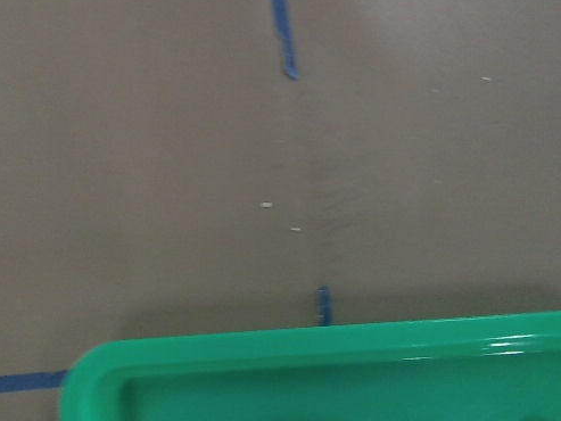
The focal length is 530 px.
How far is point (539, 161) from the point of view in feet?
1.11

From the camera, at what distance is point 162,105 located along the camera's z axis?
1.046 feet

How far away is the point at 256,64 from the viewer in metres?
0.33

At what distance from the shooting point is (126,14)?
32.4 cm

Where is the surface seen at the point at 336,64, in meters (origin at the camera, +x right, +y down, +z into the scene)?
(0.035, -0.091, 0.332)

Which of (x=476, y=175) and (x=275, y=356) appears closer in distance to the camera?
(x=275, y=356)

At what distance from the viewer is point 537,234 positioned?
33.2 centimetres

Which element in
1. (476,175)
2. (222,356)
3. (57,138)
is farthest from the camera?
(476,175)

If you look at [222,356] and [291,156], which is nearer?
[222,356]

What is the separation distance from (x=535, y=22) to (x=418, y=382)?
23.9 centimetres

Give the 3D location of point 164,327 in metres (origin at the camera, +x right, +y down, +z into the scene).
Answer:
(-0.068, 0.068, 0.305)

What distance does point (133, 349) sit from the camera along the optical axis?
0.27 meters

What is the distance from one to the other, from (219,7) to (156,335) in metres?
0.20

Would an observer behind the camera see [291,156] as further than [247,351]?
Yes

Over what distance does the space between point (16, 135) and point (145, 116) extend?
3.05 inches

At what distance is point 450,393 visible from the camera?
31.4cm

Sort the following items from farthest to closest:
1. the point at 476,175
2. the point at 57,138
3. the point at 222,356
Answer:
the point at 476,175 > the point at 57,138 > the point at 222,356

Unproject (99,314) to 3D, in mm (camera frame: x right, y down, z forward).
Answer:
(-105, 61, 302)

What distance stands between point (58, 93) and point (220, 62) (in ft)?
0.33

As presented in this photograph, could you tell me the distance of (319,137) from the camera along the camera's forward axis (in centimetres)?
32.6

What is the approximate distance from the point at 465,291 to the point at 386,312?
50mm

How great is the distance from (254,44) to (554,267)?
0.23m

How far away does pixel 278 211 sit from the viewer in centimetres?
31.9
